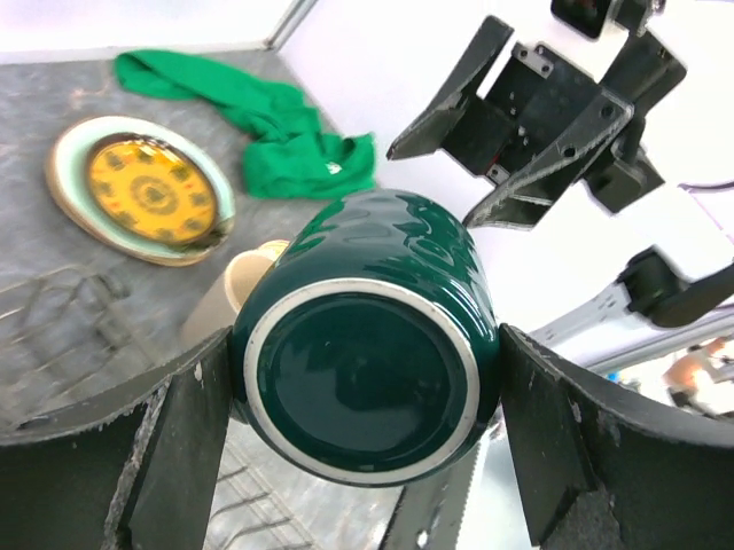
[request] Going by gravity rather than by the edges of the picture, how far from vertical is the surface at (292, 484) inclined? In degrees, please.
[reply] 90
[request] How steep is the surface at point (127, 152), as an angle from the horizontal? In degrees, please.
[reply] 15
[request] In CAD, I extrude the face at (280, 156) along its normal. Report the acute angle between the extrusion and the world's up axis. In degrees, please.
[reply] 11
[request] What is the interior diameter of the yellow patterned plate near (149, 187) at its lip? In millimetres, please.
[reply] 133
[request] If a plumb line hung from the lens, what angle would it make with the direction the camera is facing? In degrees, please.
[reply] 55
